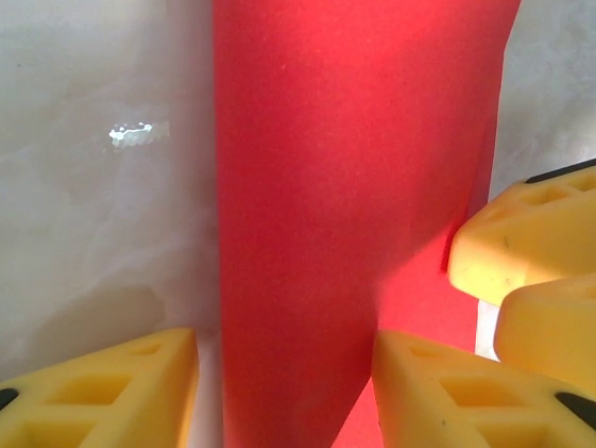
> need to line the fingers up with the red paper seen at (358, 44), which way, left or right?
With the gripper as reference, the red paper seen at (358, 44) sits to the right.
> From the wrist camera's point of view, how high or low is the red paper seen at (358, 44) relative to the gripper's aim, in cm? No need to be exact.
On the wrist cam picture, the red paper seen at (358, 44) is away from where the fingers aim, vertically, by 6 centimetres up.
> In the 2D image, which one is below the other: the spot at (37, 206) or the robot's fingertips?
The robot's fingertips appear below the spot at (37, 206) in the 2D image.
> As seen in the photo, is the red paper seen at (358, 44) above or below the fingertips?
The red paper seen at (358, 44) appears above the fingertips in the photo.
